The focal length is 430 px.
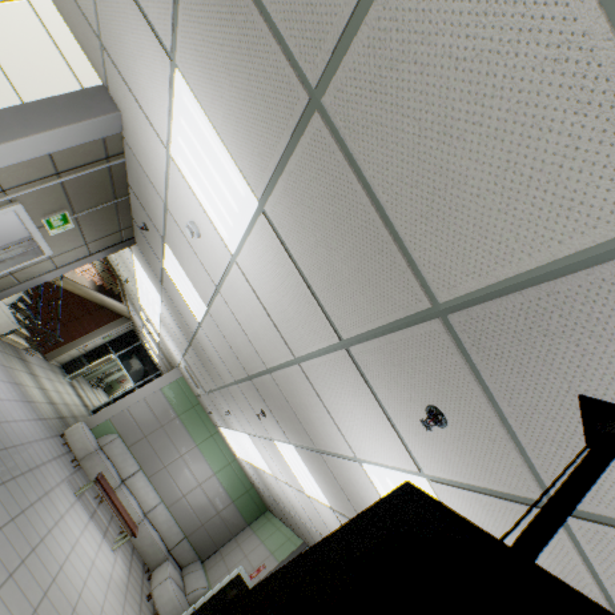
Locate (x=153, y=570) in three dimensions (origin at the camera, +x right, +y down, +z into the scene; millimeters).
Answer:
(-3800, 6604, 10737)

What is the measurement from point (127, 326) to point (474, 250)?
1963 cm

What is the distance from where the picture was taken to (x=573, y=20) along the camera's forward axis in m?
0.91

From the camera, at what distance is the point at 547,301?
1285 mm

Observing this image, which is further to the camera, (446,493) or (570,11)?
(446,493)

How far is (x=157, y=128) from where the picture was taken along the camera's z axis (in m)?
3.58

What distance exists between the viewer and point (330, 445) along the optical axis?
13.2ft

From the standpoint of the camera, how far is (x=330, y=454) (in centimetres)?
422

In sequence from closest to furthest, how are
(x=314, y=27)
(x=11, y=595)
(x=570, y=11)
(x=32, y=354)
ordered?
(x=570, y=11), (x=314, y=27), (x=11, y=595), (x=32, y=354)

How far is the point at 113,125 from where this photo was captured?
432 centimetres

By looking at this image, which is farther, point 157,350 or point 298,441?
point 157,350

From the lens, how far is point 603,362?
3.99 ft

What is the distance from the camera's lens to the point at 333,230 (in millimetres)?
2138

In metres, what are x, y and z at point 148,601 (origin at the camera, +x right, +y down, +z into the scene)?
(-3.47, 6.49, 9.44)

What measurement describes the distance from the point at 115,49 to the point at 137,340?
1820 centimetres

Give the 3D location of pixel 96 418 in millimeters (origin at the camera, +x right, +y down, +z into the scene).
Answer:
(-5616, 3030, 11896)

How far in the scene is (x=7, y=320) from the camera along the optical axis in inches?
441

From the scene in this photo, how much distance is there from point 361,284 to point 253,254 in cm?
127

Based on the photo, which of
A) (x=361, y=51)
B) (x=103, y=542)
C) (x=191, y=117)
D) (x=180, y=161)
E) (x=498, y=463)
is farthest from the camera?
(x=103, y=542)

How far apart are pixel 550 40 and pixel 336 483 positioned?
14.5 feet

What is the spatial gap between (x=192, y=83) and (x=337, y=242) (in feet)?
4.53

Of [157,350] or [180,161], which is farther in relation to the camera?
[157,350]

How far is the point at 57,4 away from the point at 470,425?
4.92m
